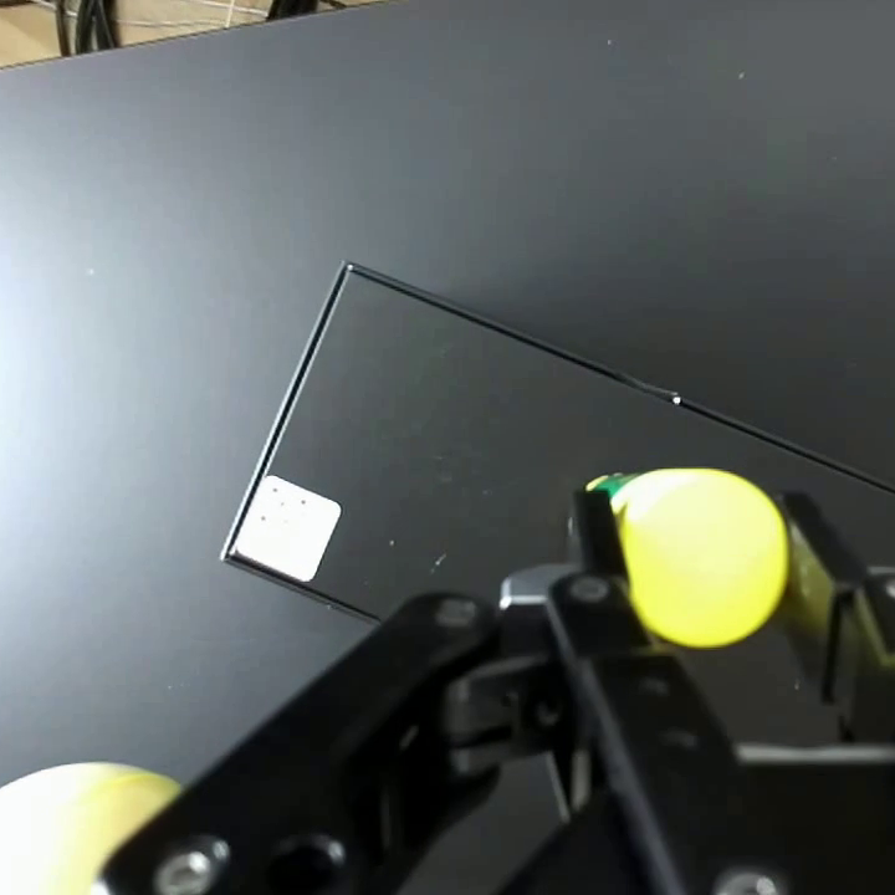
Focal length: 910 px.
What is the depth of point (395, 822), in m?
0.10
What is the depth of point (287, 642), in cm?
35.7
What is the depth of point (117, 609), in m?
0.36
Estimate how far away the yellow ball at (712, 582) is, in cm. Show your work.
Real span ≈ 3.0 cm
Edge pixels: (689, 469), (725, 644)
Span in the image = √((725 - 689)² + (644 - 469)²) = 179 px
Distance from the camera = focal length × real span / span in the image = 910 × 3.0 / 179 = 15.3 cm
